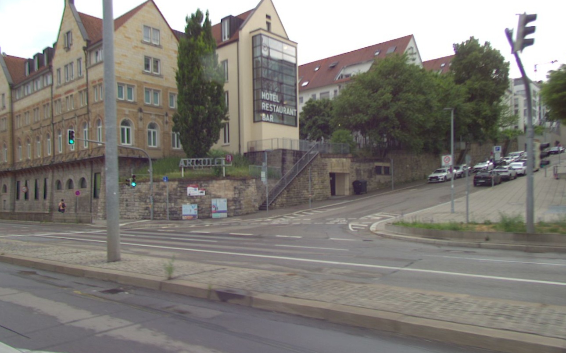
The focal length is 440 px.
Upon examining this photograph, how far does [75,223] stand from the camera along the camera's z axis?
3299 centimetres

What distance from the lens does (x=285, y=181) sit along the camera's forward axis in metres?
38.3

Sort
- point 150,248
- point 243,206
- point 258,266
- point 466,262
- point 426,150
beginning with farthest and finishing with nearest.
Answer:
point 426,150 → point 243,206 → point 150,248 → point 466,262 → point 258,266

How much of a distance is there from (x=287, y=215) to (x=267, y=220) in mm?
3099

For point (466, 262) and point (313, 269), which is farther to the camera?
point (466, 262)

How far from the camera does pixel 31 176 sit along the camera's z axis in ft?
160

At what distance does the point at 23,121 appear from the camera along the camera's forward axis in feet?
167

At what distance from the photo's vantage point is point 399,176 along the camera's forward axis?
53.8 meters

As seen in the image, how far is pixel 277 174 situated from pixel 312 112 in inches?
940

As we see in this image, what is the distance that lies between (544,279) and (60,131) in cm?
4694

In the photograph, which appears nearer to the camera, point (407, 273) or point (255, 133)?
point (407, 273)

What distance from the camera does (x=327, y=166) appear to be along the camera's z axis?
4244cm

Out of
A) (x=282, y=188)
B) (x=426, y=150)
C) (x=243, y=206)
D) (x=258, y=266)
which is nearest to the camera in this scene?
(x=258, y=266)

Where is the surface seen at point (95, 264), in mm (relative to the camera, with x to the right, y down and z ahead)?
(-4196, 1913, 9414)

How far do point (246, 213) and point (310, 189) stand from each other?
28.6 ft

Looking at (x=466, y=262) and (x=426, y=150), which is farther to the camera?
(x=426, y=150)

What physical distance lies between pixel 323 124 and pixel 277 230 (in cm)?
3766

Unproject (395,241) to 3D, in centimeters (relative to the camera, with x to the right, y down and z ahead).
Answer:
(440, 248, 1748)

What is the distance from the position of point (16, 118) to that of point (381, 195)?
44.6 meters

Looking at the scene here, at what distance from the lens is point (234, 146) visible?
4257cm

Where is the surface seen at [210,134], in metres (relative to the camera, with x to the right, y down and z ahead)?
(-6.09, -3.39, 36.60)

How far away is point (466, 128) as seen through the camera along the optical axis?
67.5 meters

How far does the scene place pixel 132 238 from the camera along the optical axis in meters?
19.3
